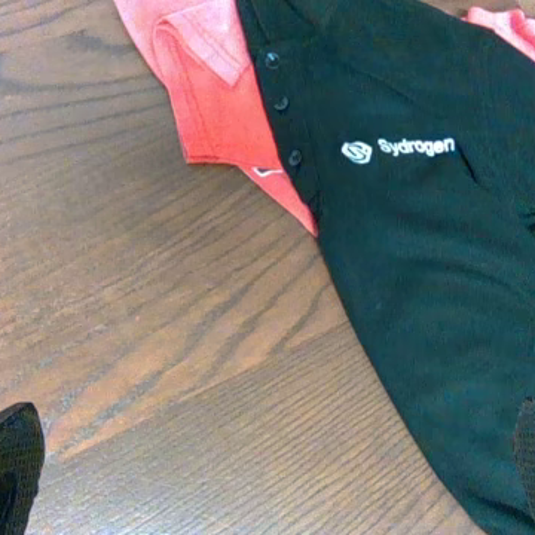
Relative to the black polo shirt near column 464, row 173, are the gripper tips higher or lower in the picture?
The gripper tips are lower in the picture.
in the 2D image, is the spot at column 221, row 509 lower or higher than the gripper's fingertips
The spot at column 221, row 509 is lower in the 2D image.
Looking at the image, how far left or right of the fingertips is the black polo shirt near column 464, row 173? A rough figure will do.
About 14 centimetres right.
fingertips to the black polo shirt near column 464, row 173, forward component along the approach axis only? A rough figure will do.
28 centimetres in the pointing direction.
